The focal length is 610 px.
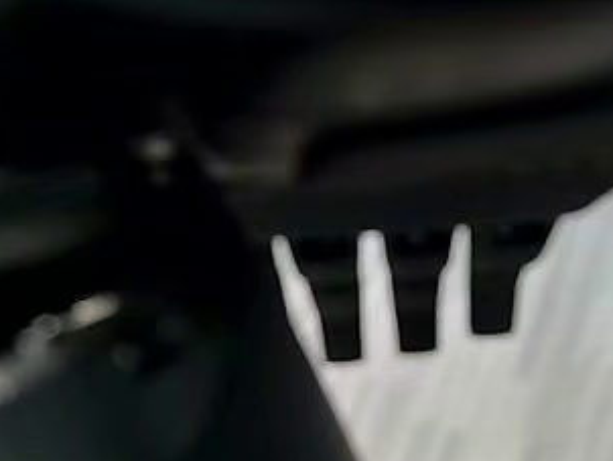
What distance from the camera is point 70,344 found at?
2.52 inches

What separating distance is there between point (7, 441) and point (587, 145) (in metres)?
0.073

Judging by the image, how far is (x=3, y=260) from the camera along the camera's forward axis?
70 mm

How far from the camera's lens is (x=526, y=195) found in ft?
0.306

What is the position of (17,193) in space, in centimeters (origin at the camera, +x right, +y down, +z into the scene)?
(-2.8, -0.3, 6.7)

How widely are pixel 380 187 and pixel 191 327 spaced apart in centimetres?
3.3

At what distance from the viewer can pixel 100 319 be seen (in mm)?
66

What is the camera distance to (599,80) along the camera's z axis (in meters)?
0.063

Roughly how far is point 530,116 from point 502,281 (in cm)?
10.3

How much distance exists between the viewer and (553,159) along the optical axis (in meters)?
0.080

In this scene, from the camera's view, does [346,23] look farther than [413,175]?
No

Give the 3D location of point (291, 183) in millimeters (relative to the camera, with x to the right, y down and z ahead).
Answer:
(-2, -6, 79)

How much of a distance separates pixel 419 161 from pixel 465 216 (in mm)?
28

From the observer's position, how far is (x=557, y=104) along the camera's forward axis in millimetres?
67

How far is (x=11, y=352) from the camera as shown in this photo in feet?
0.221

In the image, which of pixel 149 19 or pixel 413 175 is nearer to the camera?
pixel 149 19

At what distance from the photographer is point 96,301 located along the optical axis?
0.220ft

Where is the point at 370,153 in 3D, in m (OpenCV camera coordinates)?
(0.008, -0.010, 0.077)
